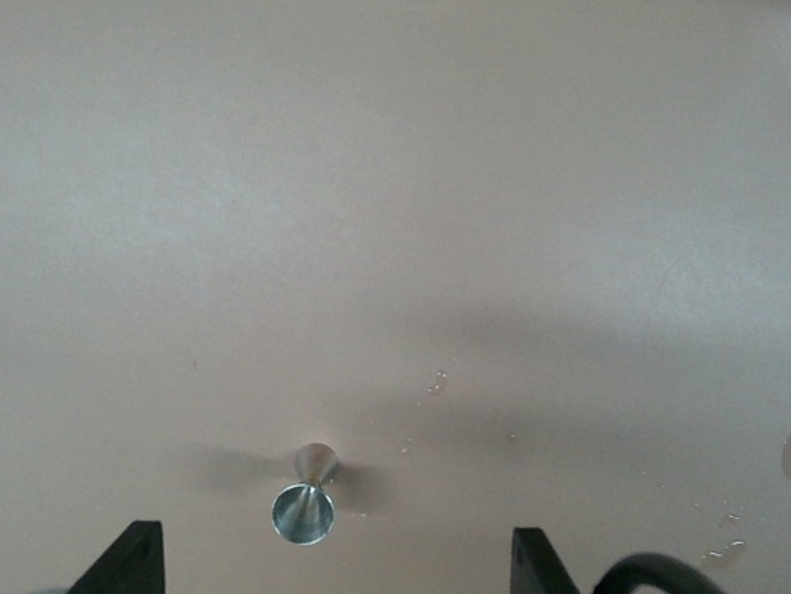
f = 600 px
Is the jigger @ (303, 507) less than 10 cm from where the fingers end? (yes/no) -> No.
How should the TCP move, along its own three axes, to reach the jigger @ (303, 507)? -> 4.6 cm to the left, 10.2 cm down, 29.1 cm forward.
